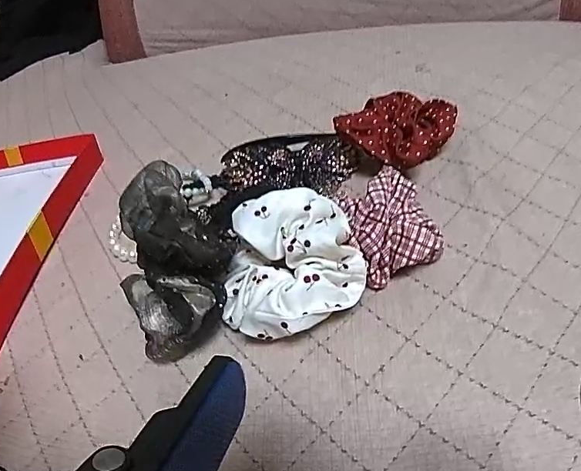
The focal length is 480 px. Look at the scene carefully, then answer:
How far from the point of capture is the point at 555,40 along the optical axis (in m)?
0.475

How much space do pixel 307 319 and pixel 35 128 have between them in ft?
1.691

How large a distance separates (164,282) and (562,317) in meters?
0.212

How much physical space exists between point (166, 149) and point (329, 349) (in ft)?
0.888

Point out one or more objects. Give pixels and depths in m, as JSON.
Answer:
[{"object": "white scrunchie", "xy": [297, 270], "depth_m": 0.240}, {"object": "red dotted scrunchie", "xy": [397, 128], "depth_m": 0.318}, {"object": "red checked scrunchie", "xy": [397, 231], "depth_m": 0.261}]

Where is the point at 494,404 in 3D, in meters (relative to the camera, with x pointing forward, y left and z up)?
(0.197, -0.092, -0.081)

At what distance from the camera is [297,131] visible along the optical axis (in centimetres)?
41.0

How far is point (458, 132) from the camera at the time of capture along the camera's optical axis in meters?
0.361

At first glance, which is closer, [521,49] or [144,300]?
[144,300]

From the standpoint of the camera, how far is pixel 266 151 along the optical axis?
327mm

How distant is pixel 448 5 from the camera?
0.566m

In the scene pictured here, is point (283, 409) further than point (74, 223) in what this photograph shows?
No

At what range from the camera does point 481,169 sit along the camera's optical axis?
1.059 feet

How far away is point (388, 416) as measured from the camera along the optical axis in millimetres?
209

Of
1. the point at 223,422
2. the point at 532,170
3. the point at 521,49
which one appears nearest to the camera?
the point at 223,422

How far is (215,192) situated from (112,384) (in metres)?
0.172

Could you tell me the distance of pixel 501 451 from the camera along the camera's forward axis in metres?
0.180

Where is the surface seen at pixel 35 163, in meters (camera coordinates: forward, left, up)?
(0.454, 0.279, 0.073)
